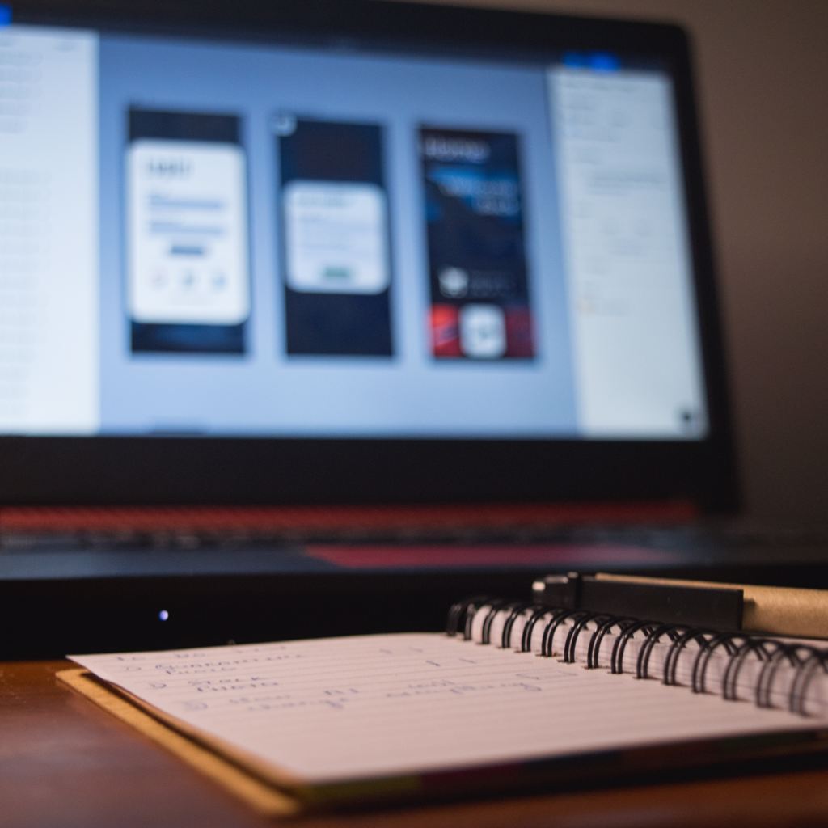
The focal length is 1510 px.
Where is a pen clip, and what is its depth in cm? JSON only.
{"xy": [644, 600], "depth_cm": 29.6}
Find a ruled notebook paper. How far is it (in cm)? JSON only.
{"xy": [413, 703], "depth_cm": 25.2}
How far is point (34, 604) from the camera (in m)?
0.326
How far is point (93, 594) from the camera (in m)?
0.324
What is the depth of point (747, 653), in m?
0.253
